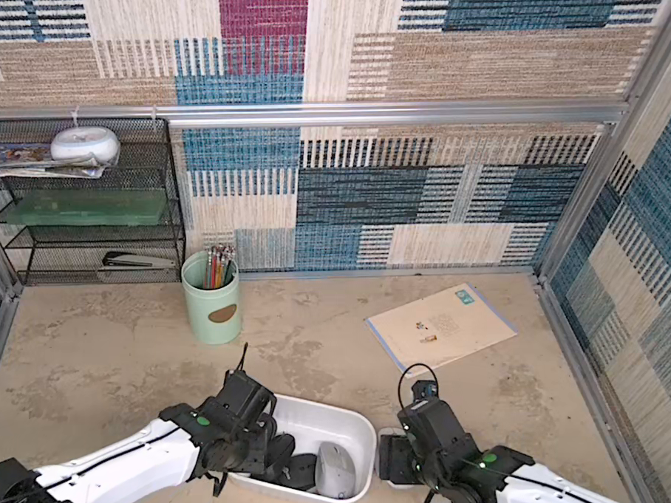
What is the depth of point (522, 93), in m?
0.957
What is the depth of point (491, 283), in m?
1.224
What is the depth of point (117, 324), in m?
1.148
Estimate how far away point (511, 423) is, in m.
1.002
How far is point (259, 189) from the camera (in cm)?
110.5
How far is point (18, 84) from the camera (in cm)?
92.2
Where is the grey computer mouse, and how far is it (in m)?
(335, 472), 0.889 m
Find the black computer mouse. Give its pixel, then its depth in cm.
(298, 473), 91.3 cm
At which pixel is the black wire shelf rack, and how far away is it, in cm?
(82, 200), 109.6 cm
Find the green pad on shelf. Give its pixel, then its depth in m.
(32, 207), 1.007 m
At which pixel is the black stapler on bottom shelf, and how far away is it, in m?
(111, 258), 1.123 m
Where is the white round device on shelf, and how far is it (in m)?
(77, 143), 0.909 m
